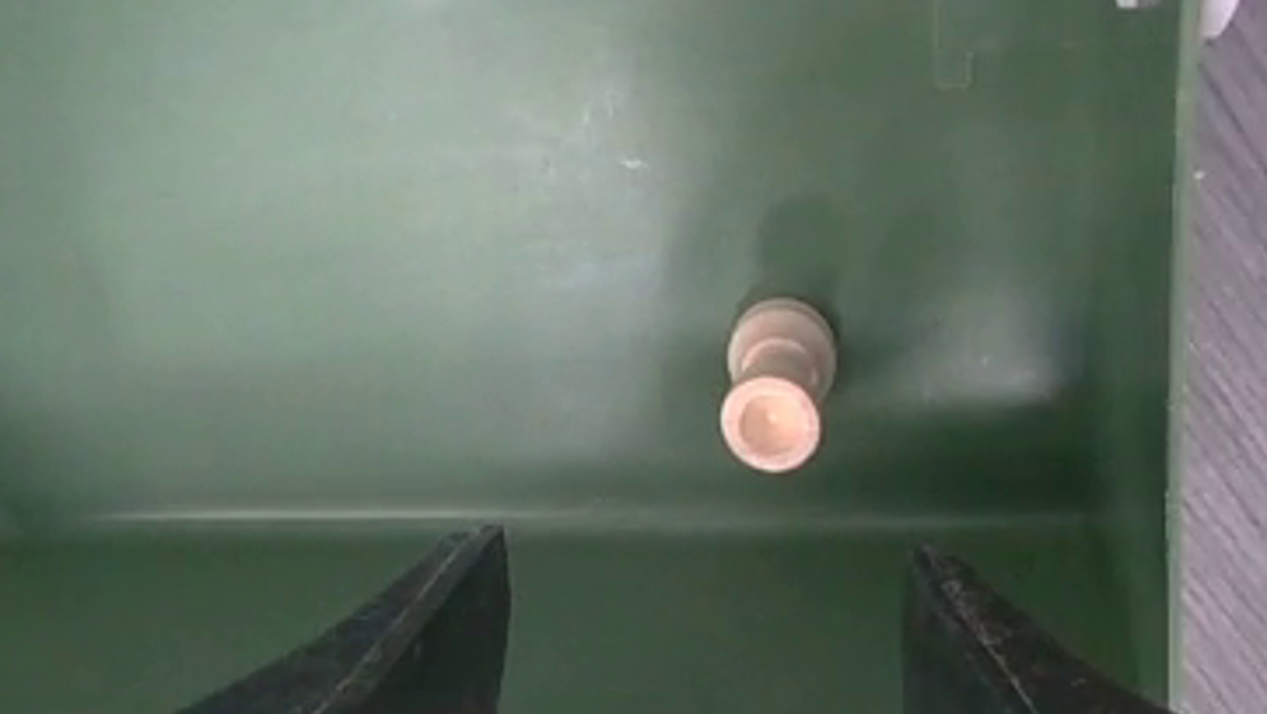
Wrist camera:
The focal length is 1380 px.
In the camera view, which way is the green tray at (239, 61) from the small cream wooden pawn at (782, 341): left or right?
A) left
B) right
A) left
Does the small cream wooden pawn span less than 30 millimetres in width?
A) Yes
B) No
A) Yes
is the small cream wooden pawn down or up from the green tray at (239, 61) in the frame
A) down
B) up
A) down
